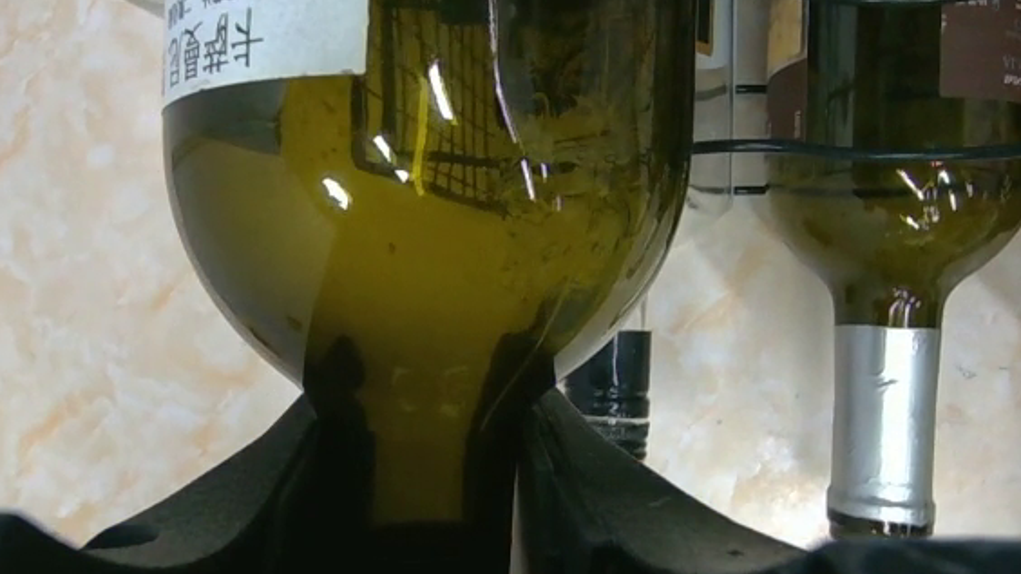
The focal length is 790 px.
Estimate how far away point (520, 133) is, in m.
0.090
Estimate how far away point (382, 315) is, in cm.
9.6
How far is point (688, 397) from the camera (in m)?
0.311
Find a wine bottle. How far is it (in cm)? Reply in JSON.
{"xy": [433, 13], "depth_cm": 8.5}
